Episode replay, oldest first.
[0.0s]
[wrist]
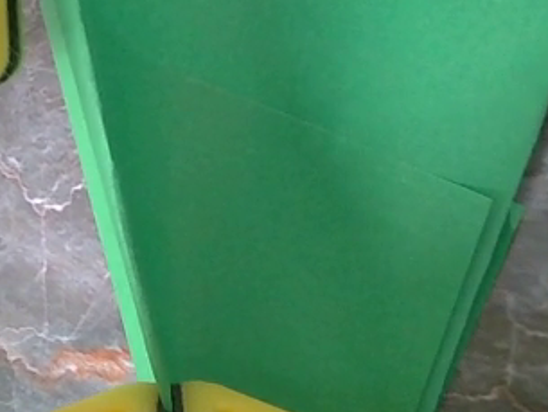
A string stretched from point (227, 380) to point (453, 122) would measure 0.047 m.
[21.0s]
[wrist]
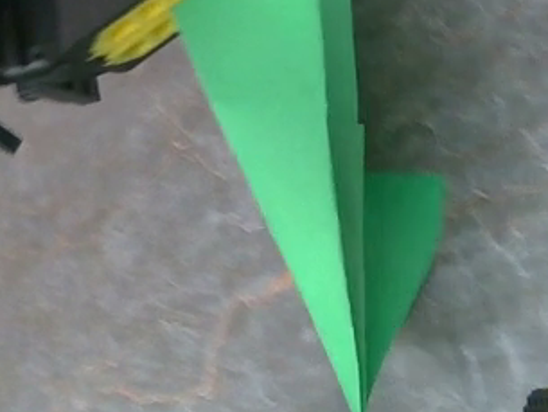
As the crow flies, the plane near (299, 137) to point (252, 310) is 0.117 m.
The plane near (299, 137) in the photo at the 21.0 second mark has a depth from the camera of 0.217 m.
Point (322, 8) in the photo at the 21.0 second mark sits 0.226 m from the camera.
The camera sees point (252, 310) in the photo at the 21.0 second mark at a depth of 0.312 m.
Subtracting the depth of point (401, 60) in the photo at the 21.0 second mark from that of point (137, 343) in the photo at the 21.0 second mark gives 0.095 m.
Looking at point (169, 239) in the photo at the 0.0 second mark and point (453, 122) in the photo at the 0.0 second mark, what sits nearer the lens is point (453, 122) in the photo at the 0.0 second mark.
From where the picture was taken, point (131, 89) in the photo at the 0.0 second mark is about 0.106 m away.
